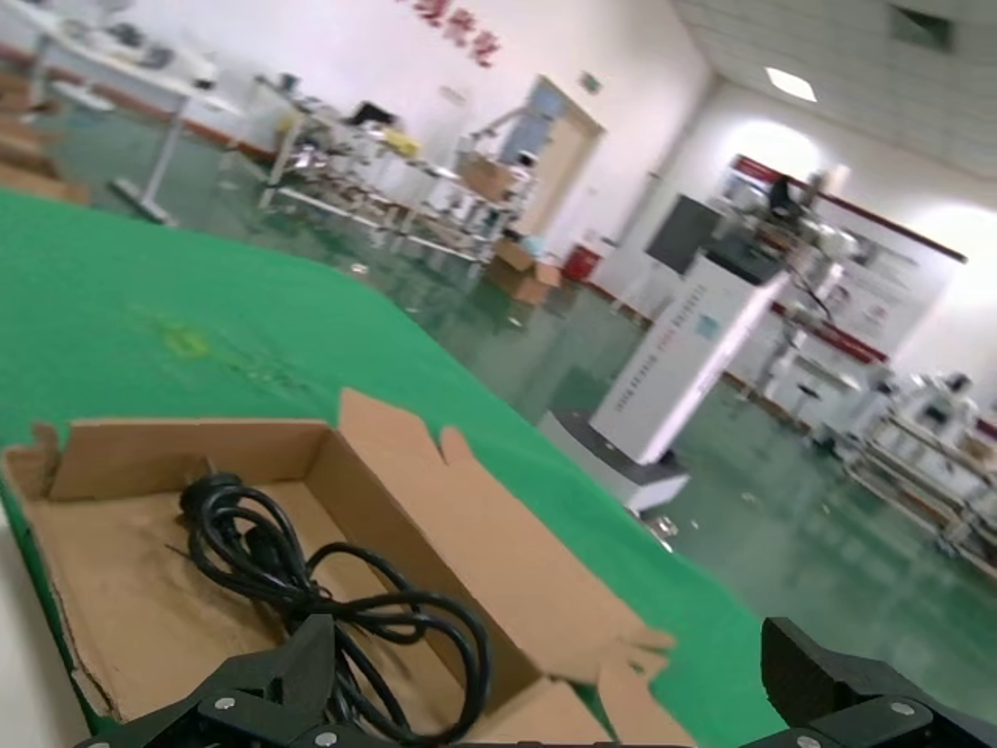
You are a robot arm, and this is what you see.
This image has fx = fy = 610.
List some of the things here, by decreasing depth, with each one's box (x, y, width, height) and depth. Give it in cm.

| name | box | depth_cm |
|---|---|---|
| brown cardboard box | [486, 240, 75, 65] | 565.3 |
| white display board | [721, 157, 245, 206] | 559.9 |
| brown cardboard box | [458, 154, 58, 49] | 523.9 |
| white robot pedestal | [541, 235, 247, 278] | 252.6 |
| white display board | [590, 257, 197, 207] | 237.3 |
| white desk | [0, 0, 243, 226] | 224.9 |
| brown cardboard box | [0, 118, 56, 60] | 155.2 |
| brown cardboard box | [0, 164, 89, 42] | 146.8 |
| black power cable | [181, 474, 310, 272] | 37.2 |
| open cardboard box | [3, 391, 690, 355] | 30.3 |
| white desk | [0, 510, 89, 238] | 25.7 |

